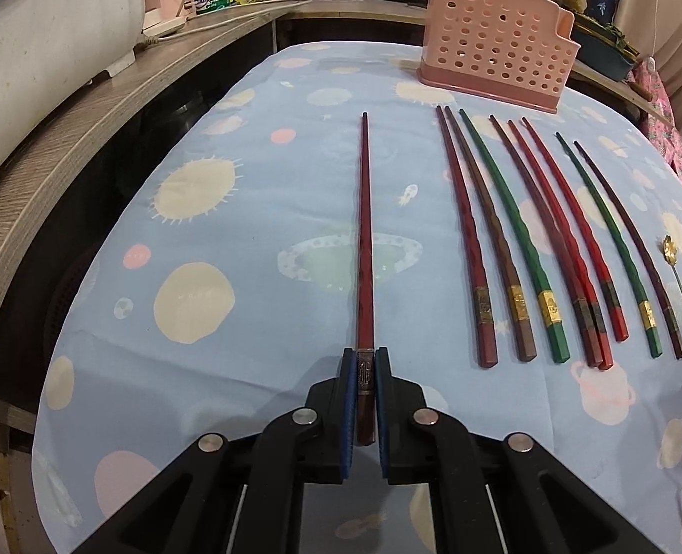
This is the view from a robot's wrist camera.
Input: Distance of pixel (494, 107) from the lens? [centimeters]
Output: 26.3
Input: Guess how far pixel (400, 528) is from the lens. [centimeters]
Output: 8.8
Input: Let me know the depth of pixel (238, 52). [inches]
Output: 17.6
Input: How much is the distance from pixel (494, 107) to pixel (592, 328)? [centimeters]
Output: 25.5
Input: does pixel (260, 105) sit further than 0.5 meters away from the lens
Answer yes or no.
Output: No.
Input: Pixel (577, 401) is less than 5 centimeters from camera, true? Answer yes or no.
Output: No.
